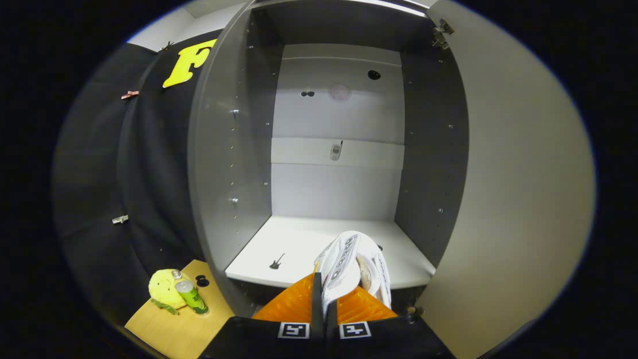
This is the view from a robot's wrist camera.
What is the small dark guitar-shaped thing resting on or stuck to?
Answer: The white bottom of the cabinet.
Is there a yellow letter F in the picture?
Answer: Yes, a yellow letter F is at the upper left.
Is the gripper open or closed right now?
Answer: The gripper looks closed, with a white item at its orange fingers.
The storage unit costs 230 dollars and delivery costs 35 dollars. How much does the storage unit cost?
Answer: 230 dollars
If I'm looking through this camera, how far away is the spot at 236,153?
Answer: The camera is 288 mm from the spot at 236,153.
